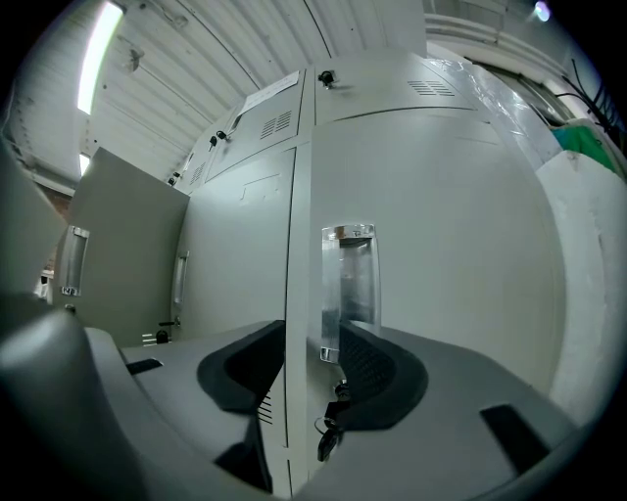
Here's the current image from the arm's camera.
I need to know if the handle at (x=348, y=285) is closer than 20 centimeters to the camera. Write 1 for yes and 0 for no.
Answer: 1
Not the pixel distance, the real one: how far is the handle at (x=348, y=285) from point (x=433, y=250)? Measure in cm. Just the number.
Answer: 7.4
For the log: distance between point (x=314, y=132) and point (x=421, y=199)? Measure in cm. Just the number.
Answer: 16.9
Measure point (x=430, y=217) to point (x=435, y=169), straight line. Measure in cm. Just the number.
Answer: 5.3
